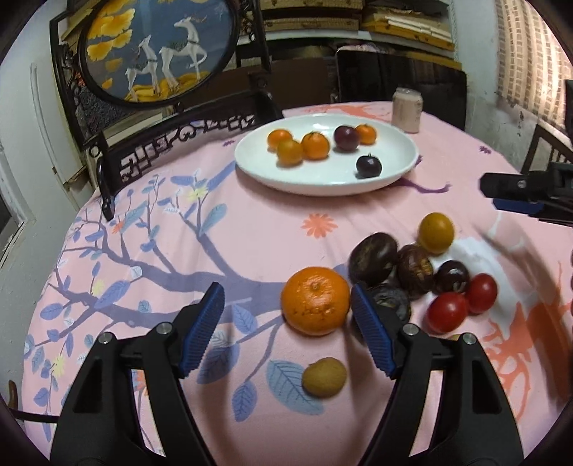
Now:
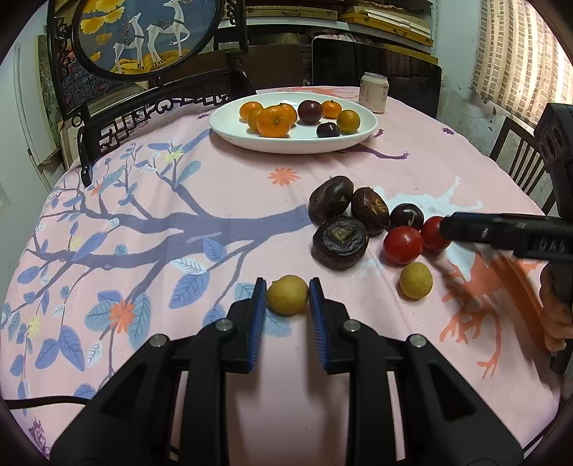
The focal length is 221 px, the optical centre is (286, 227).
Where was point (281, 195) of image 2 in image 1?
[316, 251]
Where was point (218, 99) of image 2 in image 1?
[244, 124]
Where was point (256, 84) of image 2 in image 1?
[282, 104]
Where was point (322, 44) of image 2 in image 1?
[345, 55]
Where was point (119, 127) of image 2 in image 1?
[140, 157]
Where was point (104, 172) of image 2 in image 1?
[126, 207]
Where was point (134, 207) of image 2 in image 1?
[156, 256]
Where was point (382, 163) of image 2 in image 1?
[424, 200]
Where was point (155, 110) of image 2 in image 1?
[177, 138]
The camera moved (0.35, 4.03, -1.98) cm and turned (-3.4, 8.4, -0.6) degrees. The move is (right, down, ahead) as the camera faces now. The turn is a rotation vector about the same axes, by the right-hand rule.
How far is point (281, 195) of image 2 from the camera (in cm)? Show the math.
Match in image 1: (316, 251)
Lens distortion: small
Corrected for the turn = (316, 251) rotated by (3.4, -8.4, 0.6) degrees = (283, 238)
Disparity in y = 238 - 195 = 43 px
Pixels from centre = 238 - 227 = 11 px
Depth = (focal length * move down - pixels from centre * move ahead) / disparity = (221 * 4.03 - 11 * (-1.98)) / 43 = (890.63 - (-21.78)) / 43 = 912.41 / 43 = 21.2 cm
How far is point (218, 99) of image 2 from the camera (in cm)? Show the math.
Match in image 1: (244, 124)
Lens distortion: too large to triangulate
Estimated depth ≈ 41.8 cm
